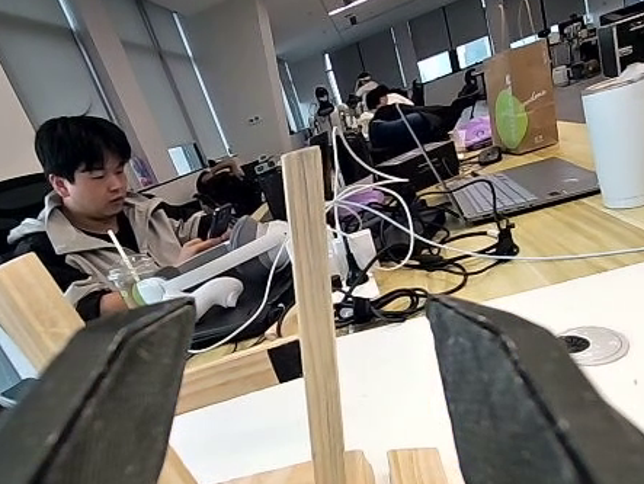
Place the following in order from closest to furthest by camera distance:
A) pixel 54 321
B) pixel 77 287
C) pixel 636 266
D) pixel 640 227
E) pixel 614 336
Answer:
pixel 54 321
pixel 614 336
pixel 636 266
pixel 640 227
pixel 77 287

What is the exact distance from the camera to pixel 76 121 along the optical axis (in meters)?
1.129

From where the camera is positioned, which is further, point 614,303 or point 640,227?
point 640,227

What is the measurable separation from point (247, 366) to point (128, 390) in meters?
0.186

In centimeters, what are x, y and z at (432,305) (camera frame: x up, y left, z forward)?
(-1.4, -2.5, 9.8)

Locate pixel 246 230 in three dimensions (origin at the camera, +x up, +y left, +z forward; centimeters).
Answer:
(2.0, 13.8, 80.5)

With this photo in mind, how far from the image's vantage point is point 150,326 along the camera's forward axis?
3.06 inches

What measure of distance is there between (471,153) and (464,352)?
1.531 metres

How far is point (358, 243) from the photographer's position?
649 mm

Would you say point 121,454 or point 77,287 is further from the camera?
point 77,287

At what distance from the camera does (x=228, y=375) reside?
24.9cm

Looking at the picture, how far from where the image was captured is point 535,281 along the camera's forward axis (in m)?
0.536

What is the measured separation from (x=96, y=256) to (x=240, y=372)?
41.19 inches

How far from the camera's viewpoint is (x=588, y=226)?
639 mm

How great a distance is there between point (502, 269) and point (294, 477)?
415 millimetres

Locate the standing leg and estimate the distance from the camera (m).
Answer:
(311, 329), 0.227 m

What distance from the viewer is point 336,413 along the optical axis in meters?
0.236

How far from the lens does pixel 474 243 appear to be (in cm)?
71.0
